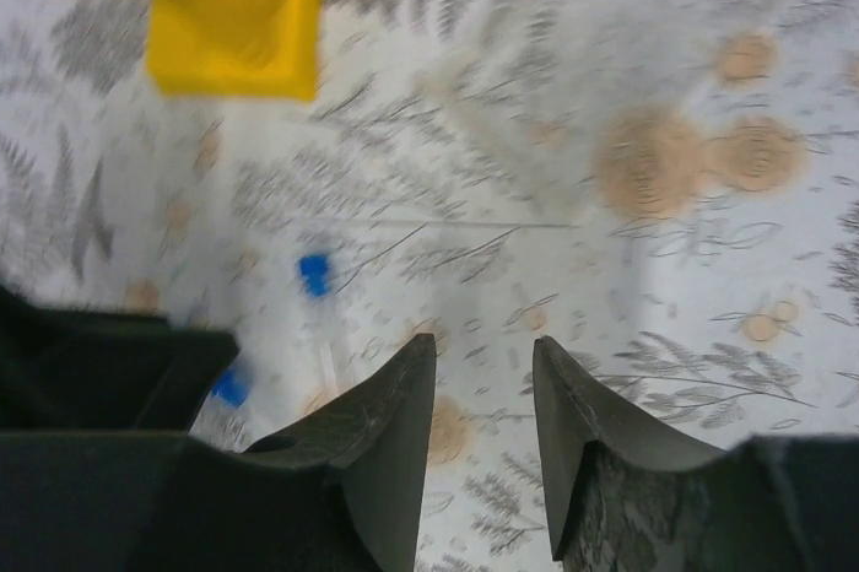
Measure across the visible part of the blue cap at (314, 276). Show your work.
Real size: about 1.8 cm
Endpoints: (314, 254), (314, 296)
Apparent size = 296 - 254 = 42 px
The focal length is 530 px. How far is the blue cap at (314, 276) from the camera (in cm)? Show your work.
Depth = focal length * real size / apparent size = 530 * 1.8 / 42 = 22.7 cm
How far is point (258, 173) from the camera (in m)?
0.241
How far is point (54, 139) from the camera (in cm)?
25.8
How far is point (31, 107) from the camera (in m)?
0.260
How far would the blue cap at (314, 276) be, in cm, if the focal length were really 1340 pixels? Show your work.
Depth = focal length * real size / apparent size = 1340 * 1.8 / 42 = 57.4 cm
